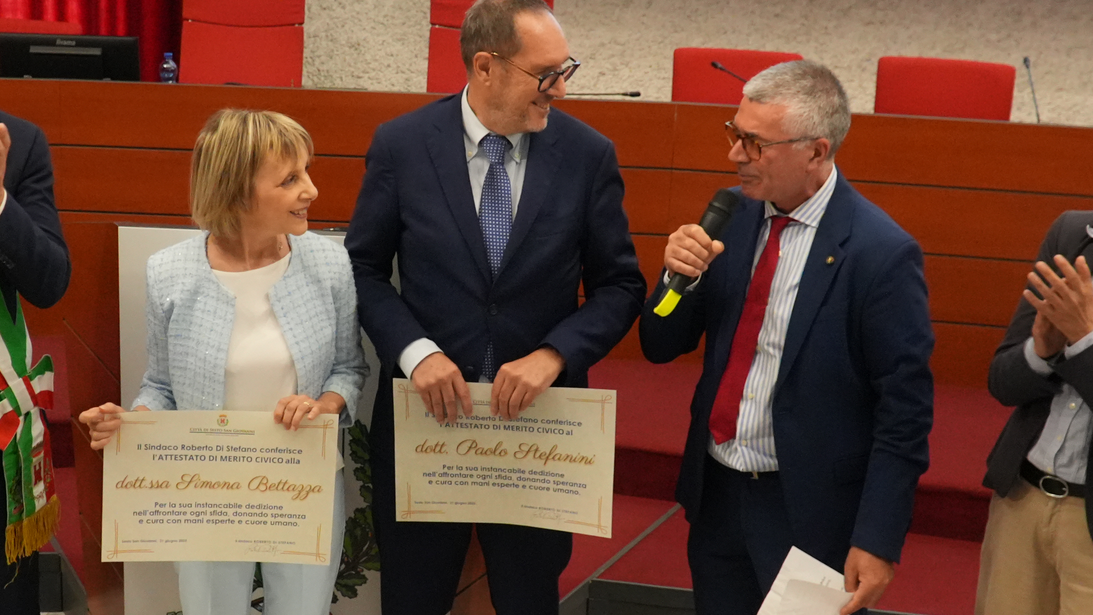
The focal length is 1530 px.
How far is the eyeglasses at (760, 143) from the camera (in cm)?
288.3
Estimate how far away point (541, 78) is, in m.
2.908
